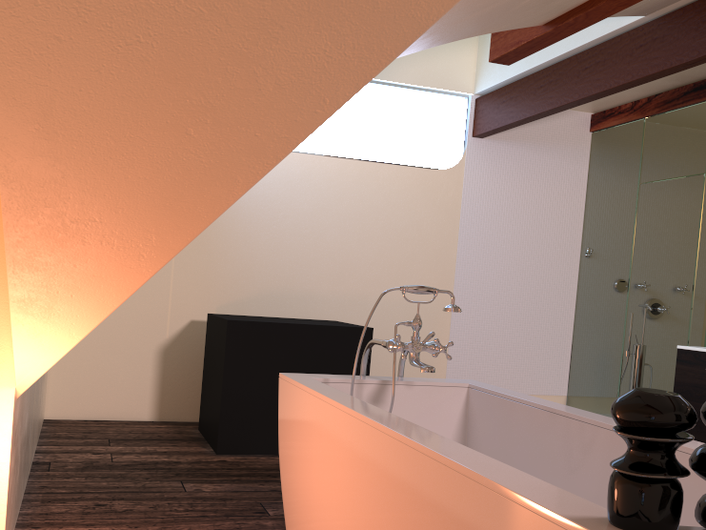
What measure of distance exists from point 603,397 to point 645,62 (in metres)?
2.69

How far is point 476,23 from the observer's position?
2.54 meters

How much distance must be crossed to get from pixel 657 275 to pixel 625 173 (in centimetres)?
89

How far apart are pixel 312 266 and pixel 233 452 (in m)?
1.70

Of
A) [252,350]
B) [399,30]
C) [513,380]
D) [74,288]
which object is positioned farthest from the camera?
[513,380]

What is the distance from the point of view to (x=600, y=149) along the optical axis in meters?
6.60

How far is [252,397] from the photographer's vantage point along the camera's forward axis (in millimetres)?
4782

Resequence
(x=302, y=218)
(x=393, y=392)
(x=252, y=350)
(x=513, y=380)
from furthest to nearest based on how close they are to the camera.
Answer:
1. (x=513, y=380)
2. (x=302, y=218)
3. (x=252, y=350)
4. (x=393, y=392)

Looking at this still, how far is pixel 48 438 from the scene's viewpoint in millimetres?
4863

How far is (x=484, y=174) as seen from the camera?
6.46 m

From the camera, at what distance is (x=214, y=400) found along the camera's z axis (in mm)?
4932

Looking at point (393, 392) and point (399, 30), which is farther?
point (393, 392)

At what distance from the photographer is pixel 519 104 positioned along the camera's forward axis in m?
5.77

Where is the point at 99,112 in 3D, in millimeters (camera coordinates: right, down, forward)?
(-464, -279, 1576)

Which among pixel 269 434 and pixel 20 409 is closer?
pixel 20 409

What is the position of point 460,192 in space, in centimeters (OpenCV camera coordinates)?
(81, -55, 640)

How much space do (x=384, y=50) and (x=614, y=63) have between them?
11.9ft

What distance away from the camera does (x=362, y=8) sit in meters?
1.42

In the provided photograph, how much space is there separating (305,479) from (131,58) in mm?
1634

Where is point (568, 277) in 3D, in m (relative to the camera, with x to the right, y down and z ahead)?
(1.71, 0.10, 6.67)

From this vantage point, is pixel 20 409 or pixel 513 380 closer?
pixel 20 409

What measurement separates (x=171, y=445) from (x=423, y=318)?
7.27ft

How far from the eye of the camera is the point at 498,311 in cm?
648
